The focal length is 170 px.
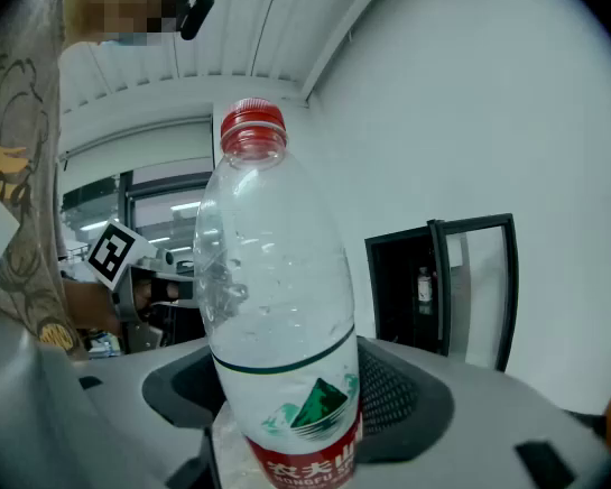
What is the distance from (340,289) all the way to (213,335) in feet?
0.210

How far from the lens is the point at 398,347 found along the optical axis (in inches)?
2.88

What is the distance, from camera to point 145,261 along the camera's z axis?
14.8 cm

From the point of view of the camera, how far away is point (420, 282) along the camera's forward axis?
30.68 inches

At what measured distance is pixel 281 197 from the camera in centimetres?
7.3

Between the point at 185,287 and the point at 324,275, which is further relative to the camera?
the point at 185,287

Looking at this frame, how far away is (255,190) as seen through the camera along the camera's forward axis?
0.233ft

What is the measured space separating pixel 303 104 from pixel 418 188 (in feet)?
5.241

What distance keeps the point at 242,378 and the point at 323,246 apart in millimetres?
71

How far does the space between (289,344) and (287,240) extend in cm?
4.3

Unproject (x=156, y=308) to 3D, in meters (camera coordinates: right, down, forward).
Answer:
(-0.173, 0.075, 0.148)

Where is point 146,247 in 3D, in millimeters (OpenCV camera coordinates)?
(-198, 2, 161)

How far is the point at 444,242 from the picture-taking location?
473 millimetres

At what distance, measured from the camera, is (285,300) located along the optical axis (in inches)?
2.56

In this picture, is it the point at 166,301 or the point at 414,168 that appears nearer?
the point at 166,301

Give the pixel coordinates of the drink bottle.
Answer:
[274, 297]

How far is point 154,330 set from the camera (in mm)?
134

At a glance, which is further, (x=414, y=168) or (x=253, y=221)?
(x=414, y=168)
